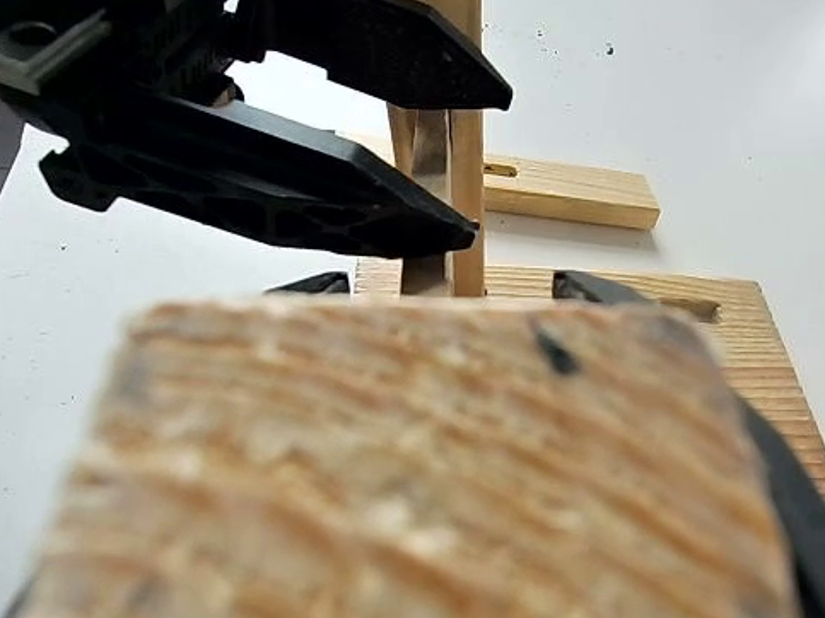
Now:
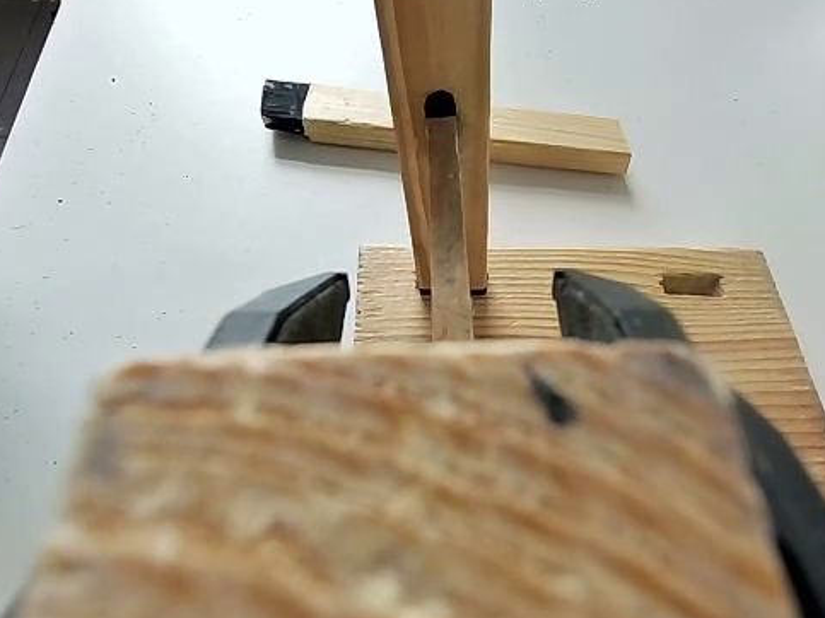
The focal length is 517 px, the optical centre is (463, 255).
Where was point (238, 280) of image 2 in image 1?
hidden
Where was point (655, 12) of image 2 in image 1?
[665, 71]
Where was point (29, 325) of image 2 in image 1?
[25, 385]
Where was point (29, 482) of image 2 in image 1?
[22, 569]
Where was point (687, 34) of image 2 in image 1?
[697, 94]
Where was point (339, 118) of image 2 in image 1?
hidden
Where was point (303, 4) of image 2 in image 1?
hidden
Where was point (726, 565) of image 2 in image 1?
on the gripper
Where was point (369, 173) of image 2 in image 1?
hidden
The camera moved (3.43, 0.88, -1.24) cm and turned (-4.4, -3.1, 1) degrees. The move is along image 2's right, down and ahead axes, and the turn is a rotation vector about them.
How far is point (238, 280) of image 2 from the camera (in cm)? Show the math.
In image 1: hidden, so can't triangulate
Estimated depth ≈ 28.8 cm
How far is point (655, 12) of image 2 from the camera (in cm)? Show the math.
In image 1: (665, 71)
Lens distortion: small
With the camera's turn undone = (665, 71) rotated by (4.4, 3.1, -1) degrees = (701, 16)
Parallax in x = 701 - 655 = 46 px
Pixels from centre = 701 - 463 = 238 px
Depth = (focal length · move right - pixels from centre · move ahead) / parallax = (517 · 3.43 - 238 · (-1.24)) / 46 = (1773.31 - (-295.12)) / 46 = 2068.43 / 46 = 45.0 cm
